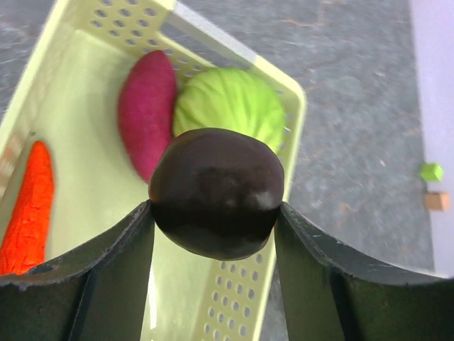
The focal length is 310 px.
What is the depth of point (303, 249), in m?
0.094
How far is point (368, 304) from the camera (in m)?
0.054
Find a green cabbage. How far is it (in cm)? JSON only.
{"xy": [228, 99], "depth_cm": 23.0}
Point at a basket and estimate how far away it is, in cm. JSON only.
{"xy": [207, 294], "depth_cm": 30.2}
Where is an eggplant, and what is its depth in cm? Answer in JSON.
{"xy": [216, 187], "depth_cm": 12.4}
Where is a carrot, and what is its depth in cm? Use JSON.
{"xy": [21, 255], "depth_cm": 20.6}
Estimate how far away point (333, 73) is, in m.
0.444
